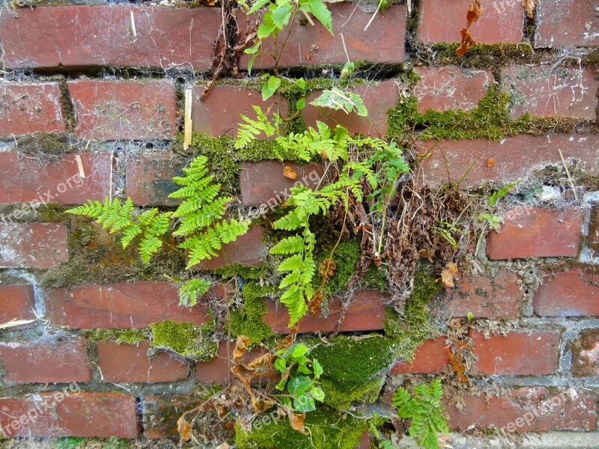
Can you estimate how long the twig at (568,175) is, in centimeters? 7 centimeters.
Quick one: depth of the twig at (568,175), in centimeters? 55 centimeters.
